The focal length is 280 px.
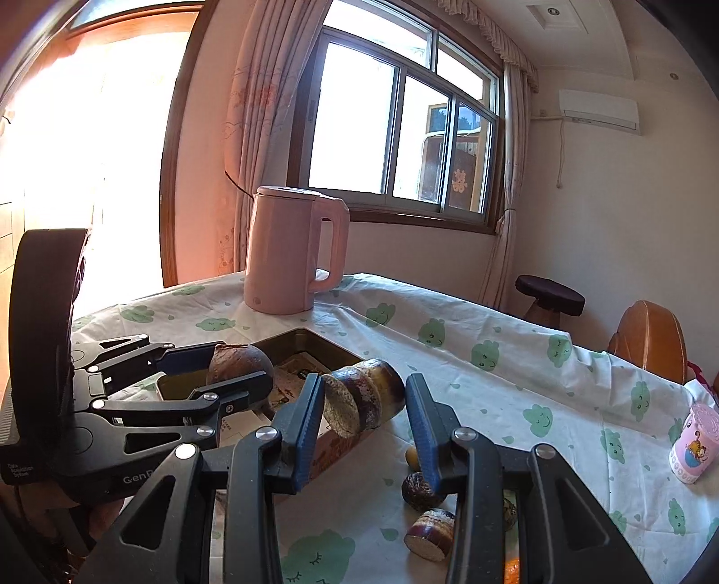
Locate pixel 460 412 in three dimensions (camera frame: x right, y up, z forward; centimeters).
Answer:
(11.2, -11.7, 28.6)

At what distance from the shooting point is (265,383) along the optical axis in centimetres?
16.0

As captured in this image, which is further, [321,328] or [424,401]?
[321,328]

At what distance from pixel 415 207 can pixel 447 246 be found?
1.263 ft

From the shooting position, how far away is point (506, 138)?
1721 mm

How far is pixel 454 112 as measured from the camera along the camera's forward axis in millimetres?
1493

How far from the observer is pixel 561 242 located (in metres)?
1.887

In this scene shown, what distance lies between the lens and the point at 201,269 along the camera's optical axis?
1001mm

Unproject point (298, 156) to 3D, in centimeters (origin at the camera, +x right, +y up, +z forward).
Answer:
(-28.2, 66.8, 104.8)

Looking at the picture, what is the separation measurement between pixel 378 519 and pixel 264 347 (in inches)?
8.74

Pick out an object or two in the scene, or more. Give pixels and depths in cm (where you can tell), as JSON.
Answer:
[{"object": "tin", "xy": [324, 346], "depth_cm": 33.1}, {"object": "pink cup", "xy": [694, 443]}]

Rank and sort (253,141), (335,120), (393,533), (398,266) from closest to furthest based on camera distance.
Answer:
(393,533) < (253,141) < (335,120) < (398,266)

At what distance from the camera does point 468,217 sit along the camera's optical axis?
198.0 cm

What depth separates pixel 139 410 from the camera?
0.089 metres

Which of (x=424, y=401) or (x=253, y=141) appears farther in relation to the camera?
(x=253, y=141)

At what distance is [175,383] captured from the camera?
0.222m

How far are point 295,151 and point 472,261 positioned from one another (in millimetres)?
1589
